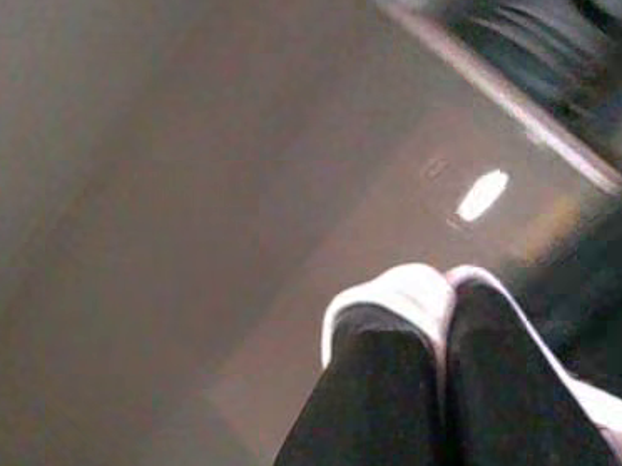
Give me the range from the camera to pixel (383, 336).
Answer:
Around 7.6 centimeters
If you measured straight from pixel (365, 445) to pixel (397, 443) with a ruler, what would you get?
Answer:
Around 0.3 centimeters
Work out how far pixel (383, 336) is from pixel (524, 443).
Answer:
Around 2.1 centimeters
I'd like the distance from the camera to pixel (524, 443).
Answer:
Around 6.0 centimeters
